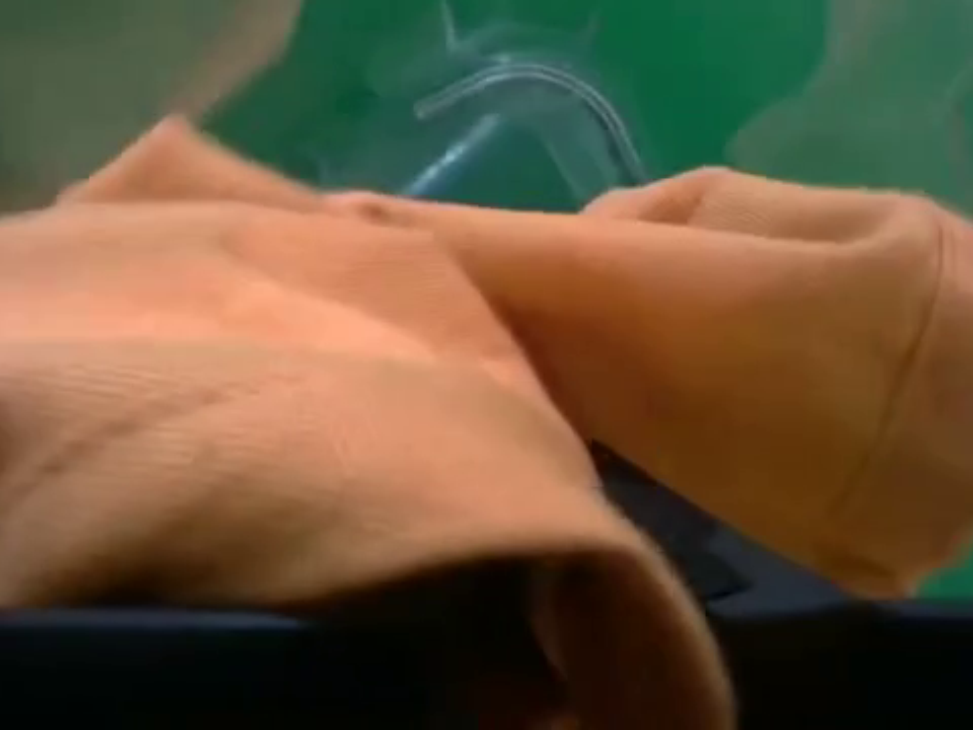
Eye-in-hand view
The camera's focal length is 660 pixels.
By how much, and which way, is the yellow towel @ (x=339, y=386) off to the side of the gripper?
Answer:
Left: 2.3 centimetres
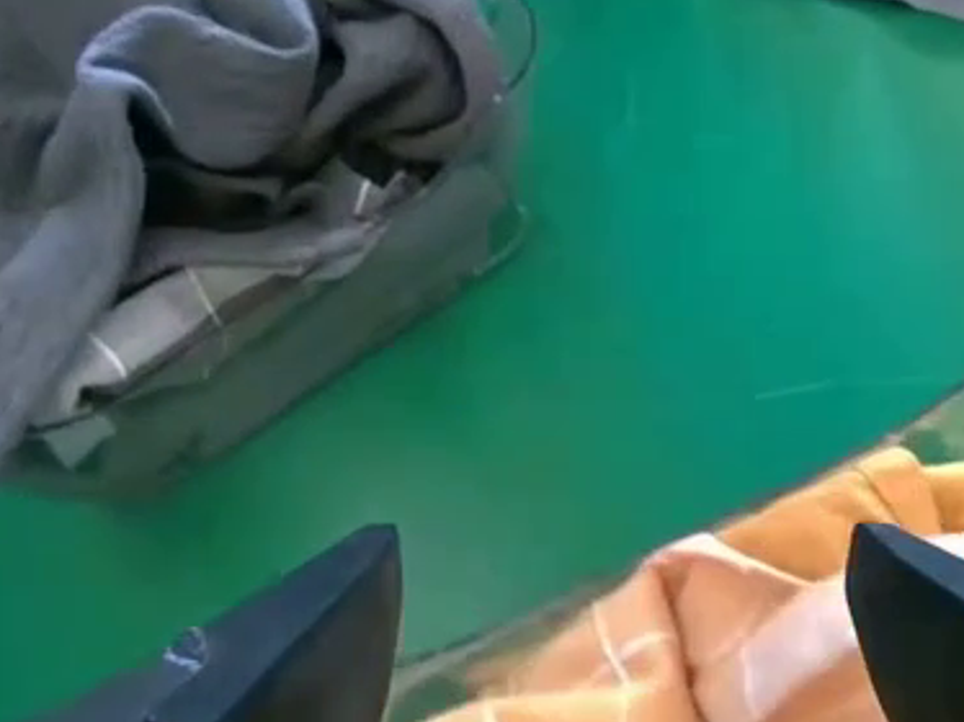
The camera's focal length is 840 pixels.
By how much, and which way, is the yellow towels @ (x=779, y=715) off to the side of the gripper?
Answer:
Right: 4.1 centimetres
